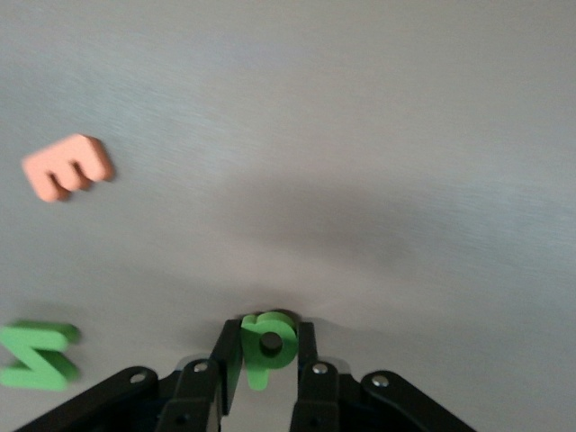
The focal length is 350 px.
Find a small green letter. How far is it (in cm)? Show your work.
Location: (40, 368)
Edges: (38, 388), (40, 322)
Size in pixels = √((40 − 38)² + (388 − 322)²) = 66 px
Actual size ≈ 3.1 cm
Distance from the camera = focal length × actual size / size in pixels = 350 × 3.1 / 66 = 16.4 cm
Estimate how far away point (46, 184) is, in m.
0.151
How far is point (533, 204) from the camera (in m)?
0.156
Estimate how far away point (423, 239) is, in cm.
15.9
